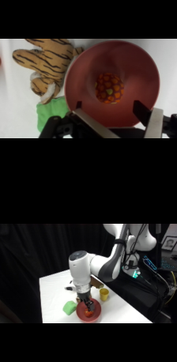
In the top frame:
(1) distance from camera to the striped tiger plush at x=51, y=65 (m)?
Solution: 0.161 m.
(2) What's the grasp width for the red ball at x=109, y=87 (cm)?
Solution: 6.4 cm.
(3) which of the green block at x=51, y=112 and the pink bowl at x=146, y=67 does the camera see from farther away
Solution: The green block.
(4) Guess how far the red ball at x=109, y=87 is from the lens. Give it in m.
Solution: 0.218 m.
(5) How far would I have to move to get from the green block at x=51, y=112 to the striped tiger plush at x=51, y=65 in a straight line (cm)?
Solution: 11.3 cm.
